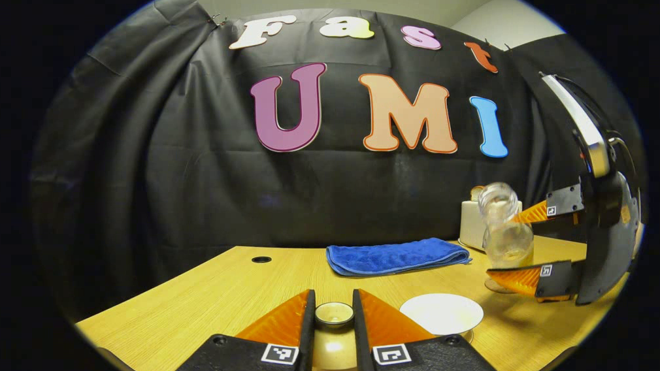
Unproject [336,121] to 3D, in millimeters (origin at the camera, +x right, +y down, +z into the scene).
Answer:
(20, -229, 627)

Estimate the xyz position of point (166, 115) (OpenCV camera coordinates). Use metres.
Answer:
(-0.637, -0.331, 0.599)

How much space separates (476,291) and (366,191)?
17.47 inches

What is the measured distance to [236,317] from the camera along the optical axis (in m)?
0.21

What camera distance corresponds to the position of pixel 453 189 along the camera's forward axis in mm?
624

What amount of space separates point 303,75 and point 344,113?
223mm

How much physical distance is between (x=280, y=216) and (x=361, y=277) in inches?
13.54

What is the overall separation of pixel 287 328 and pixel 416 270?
385mm

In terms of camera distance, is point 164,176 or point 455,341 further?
point 164,176

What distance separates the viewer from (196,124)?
24.62 inches

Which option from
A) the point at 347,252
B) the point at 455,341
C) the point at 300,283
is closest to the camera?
the point at 455,341

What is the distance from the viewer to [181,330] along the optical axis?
145 mm

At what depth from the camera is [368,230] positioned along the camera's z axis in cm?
62.3

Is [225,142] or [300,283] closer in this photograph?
[300,283]

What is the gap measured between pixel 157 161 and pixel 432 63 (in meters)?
1.15

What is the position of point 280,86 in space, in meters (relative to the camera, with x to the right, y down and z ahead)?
(-0.172, -0.392, 0.639)

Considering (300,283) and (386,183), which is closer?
(300,283)

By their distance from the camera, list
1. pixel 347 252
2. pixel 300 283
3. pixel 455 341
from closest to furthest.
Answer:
pixel 455 341 → pixel 300 283 → pixel 347 252

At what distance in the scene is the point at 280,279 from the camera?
1.200ft

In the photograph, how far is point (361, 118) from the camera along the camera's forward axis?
24.65 inches

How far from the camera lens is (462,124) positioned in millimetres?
638

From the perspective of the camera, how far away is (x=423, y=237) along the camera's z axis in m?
0.62

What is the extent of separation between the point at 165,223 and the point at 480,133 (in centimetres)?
123.0
